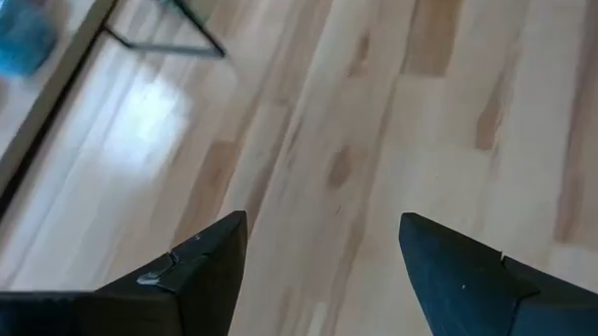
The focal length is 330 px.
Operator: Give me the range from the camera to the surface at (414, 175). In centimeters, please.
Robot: Close to 26.4cm.
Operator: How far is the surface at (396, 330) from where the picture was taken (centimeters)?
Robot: It's roughly 22.9cm from the lens.
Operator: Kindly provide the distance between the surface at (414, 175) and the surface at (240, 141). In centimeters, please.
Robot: Straight line: 17.8cm.
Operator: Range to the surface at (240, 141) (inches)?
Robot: It's about 13.6in away.
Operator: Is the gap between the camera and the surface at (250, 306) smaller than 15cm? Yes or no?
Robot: no
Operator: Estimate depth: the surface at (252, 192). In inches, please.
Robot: 12.5in.
